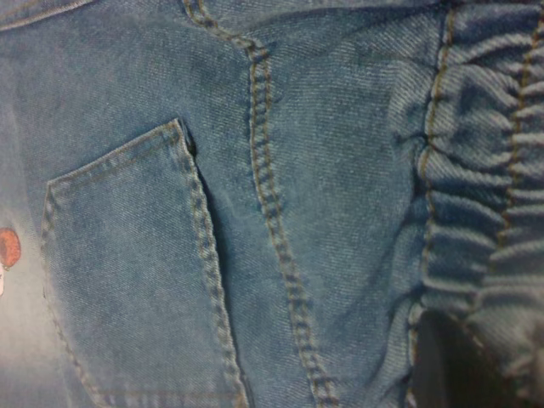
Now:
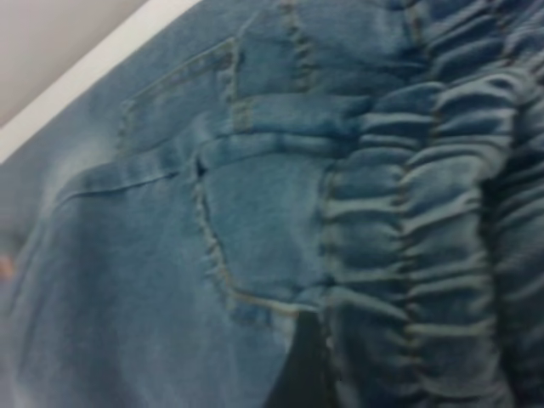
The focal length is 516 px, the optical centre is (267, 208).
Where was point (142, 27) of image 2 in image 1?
out of view
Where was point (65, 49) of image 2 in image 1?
out of view
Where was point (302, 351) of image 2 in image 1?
on the gripper
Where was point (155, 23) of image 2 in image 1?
out of view
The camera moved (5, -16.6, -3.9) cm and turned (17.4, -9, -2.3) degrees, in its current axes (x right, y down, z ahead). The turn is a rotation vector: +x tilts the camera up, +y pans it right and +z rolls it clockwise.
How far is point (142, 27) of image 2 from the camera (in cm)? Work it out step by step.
In image 1: out of view, so can't triangulate
Depth by eye ≈ 31.1 cm
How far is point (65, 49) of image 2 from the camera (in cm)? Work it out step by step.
In image 1: out of view, so can't triangulate
Depth by eye ≈ 40.6 cm
